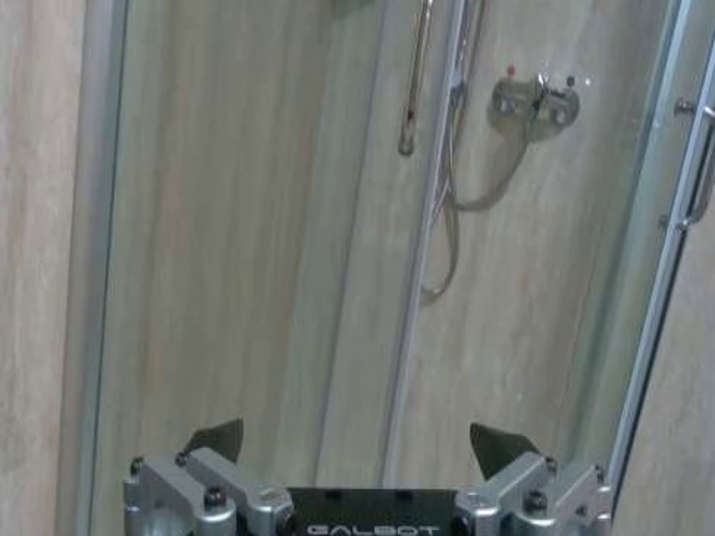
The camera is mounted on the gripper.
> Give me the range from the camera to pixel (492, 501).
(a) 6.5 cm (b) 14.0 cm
b
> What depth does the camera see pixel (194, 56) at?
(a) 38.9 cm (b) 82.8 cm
b
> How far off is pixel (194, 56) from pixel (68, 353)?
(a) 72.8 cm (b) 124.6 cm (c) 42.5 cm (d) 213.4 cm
c
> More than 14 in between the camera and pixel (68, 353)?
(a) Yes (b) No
a
